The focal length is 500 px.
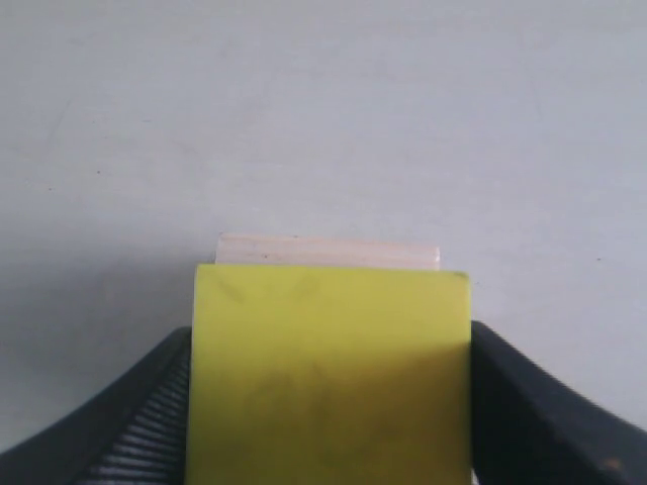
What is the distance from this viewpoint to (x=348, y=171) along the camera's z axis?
0.265 metres

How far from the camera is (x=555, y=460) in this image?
70 millimetres

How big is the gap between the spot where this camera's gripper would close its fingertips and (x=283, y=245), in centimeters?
6.7

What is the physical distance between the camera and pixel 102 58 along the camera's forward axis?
283 mm

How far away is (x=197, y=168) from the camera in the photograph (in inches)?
10.57

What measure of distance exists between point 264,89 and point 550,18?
161 millimetres

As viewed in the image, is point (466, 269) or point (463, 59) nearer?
point (466, 269)

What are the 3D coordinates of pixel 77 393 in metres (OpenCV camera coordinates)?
(-0.122, 0.085, 0.251)

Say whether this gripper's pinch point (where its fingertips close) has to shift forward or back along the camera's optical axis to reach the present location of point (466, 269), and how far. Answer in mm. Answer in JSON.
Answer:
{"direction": "forward", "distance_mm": 133}

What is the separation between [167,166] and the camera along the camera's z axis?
269 mm

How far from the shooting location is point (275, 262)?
0.176m

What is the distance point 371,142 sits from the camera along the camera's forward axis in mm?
267

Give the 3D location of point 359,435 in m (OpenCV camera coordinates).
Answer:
(0.008, 0.043, 0.101)

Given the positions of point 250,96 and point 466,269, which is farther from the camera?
point 250,96

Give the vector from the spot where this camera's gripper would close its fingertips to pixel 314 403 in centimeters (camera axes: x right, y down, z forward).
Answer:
(-0.3, 0.3, -1.8)

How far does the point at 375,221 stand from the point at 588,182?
11.1 centimetres

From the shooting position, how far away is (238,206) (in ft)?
0.866

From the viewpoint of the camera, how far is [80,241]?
10.38 inches

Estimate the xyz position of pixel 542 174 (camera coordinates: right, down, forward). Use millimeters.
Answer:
(114, -25, 260)

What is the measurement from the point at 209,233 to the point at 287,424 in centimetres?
17.2

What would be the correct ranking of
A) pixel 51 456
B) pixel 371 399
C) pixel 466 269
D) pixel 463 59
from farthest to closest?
pixel 463 59 > pixel 466 269 > pixel 371 399 > pixel 51 456

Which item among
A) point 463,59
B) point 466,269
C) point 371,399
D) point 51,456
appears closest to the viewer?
point 51,456

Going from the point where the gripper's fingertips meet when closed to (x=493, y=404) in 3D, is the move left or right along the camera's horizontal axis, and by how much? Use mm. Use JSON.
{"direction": "right", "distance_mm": 27}

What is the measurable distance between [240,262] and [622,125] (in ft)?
0.704

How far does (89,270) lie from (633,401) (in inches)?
10.89

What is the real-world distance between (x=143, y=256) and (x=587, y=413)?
0.228 metres

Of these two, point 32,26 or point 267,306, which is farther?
point 32,26
